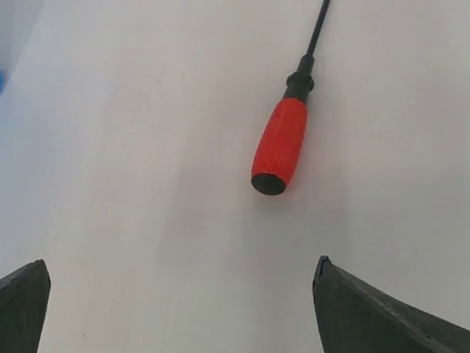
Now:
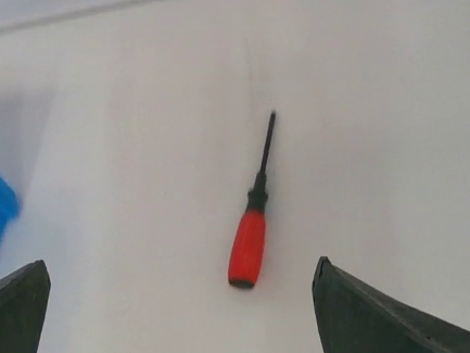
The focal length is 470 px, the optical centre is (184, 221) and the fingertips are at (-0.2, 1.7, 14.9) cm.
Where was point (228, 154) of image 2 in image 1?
[267, 35]
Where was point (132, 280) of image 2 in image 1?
[131, 173]
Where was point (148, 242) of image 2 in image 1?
[155, 130]
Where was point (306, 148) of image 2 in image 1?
[364, 37]
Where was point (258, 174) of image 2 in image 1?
[304, 57]
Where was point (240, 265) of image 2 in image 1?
[270, 159]
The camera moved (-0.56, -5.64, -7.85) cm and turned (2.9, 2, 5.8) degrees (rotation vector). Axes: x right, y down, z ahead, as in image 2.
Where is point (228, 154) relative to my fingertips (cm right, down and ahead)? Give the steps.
Same point in image 1: (267, 35)
Lens distortion: small
Without the rotation = (267, 35) rotated by (-2.9, -2, -5.8) degrees = (231, 56)
Shift in y = 56 - 154 = -98 px
Pixels from centre = 56 - 221 = -165 px
Depth = (focal length · move down - pixels from centre · move ahead) / shift = (470 · (-5.64) - (-165) · (-7.85)) / (-98) = (-2650.8 - 1295.25) / (-98) = -3946.05 / (-98) = 40.3 cm
Right of the camera = (x - centre x) · depth / focal length = (228 - 184) · 40.3 / 470 = 3.8 cm
Down from the camera = (y - centre y) · depth / focal length = (154 - 221) · 40.3 / 470 = -5.7 cm
From the fingertips = (right, down, depth) - fingertips = (3.8, -5.7, 40.3) - (-0.2, 1.7, 14.9) = (4.0, -7.4, 25.4) cm
Between the fingers? no
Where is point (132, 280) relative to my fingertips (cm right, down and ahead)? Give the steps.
Same point in image 1: (131, 173)
Lens distortion: small
Without the rotation = (131, 173) rotated by (-2.9, -2, -5.8) degrees = (111, 203)
Shift in y = 203 - 280 = -77 px
Pixels from centre = 203 - 221 = -18 px
Depth = (focal length · move down - pixels from centre · move ahead) / shift = (470 · (-5.64) - (-18) · (-7.85)) / (-77) = (-2650.8 - 141.3) / (-77) = -2792.1 / (-77) = 36.3 cm
Right of the camera = (x - centre x) · depth / focal length = (132 - 184) · 36.3 / 470 = -4.0 cm
Down from the camera = (y - centre y) · depth / focal length = (280 - 221) · 36.3 / 470 = 4.6 cm
From the fingertips = (right, down, depth) - fingertips = (-4.0, 4.6, 36.3) - (-0.2, 1.7, 14.9) = (-3.8, 2.9, 21.4) cm
Between the fingers? no
